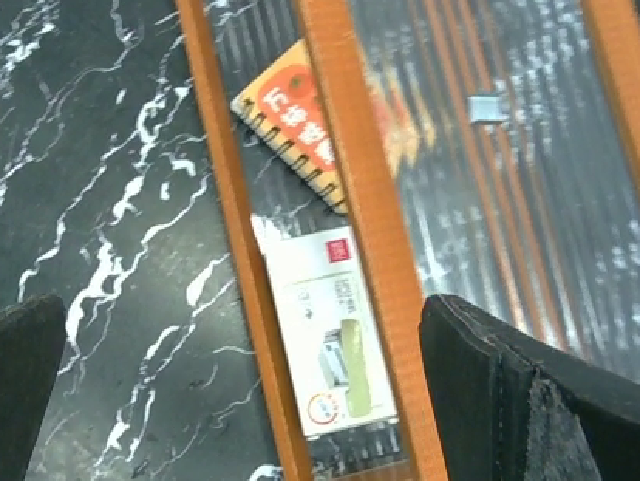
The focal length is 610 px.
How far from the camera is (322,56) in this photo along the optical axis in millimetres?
241

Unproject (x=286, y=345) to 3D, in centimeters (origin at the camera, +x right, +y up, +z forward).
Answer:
(-1.9, -5.9, 34.2)

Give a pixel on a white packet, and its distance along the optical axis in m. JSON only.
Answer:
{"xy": [328, 354], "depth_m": 0.344}

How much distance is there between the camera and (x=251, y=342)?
378 millimetres

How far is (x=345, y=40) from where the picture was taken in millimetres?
245

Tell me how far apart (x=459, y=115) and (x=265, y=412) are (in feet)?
0.707

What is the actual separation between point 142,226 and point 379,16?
0.662ft

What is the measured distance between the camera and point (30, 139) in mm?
372

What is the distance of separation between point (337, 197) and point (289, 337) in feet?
0.309

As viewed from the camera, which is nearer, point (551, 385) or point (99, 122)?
point (551, 385)

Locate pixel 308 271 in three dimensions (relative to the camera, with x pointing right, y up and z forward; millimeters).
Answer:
(-7, -18, 350)

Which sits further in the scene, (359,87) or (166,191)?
(166,191)

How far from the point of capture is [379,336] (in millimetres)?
234

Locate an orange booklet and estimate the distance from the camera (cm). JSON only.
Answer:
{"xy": [297, 122], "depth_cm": 38.5}

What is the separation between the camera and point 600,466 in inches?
2.97

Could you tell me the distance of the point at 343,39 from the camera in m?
0.245

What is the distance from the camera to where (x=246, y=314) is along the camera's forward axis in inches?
14.90

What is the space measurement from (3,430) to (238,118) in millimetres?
309

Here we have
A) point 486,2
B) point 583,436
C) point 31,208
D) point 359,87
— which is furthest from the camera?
point 31,208
